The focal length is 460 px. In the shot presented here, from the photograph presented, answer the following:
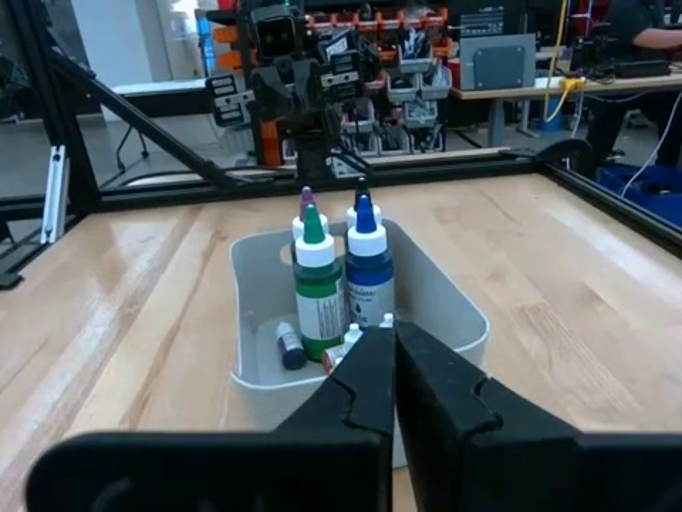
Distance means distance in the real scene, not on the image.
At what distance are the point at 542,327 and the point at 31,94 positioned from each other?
73.7 cm

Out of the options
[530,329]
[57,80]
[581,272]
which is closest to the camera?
[530,329]

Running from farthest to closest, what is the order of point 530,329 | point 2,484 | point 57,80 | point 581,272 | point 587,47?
1. point 587,47
2. point 57,80
3. point 581,272
4. point 530,329
5. point 2,484

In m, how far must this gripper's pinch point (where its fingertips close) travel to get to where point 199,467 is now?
0.078

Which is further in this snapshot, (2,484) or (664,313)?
(664,313)

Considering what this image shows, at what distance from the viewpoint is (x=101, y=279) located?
51.4 centimetres

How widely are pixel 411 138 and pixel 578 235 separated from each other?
179.5 cm

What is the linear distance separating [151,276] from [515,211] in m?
0.457

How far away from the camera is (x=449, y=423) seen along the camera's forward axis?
62 millimetres

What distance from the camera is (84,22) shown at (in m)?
4.273

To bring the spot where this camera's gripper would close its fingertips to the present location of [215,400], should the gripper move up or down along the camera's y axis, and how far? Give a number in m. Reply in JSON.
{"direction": "down", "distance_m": 0.084}

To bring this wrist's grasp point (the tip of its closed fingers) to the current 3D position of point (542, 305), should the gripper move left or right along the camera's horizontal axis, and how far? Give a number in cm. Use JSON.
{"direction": "right", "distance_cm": 16.7}

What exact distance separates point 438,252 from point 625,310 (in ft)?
0.629

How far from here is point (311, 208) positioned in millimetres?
311

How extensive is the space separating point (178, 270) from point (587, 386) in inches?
16.44

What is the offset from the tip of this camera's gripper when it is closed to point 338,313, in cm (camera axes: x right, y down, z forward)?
(-1.4, 2.3, 22.8)

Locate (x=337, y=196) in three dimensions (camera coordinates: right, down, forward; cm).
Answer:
(-0.5, -9.1, 70.8)

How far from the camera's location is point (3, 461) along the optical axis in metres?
0.294

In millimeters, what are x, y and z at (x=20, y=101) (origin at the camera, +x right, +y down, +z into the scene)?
(-467, -225, 672)

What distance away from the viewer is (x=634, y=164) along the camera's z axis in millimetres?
2944

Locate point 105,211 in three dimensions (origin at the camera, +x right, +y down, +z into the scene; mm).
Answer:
(-370, -70, 726)

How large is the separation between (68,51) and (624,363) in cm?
75.9

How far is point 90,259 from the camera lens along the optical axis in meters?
0.569

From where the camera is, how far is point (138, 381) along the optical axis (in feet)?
1.156

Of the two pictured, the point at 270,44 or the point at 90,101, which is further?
the point at 90,101

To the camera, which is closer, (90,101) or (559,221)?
(559,221)

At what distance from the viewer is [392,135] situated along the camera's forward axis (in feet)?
7.349
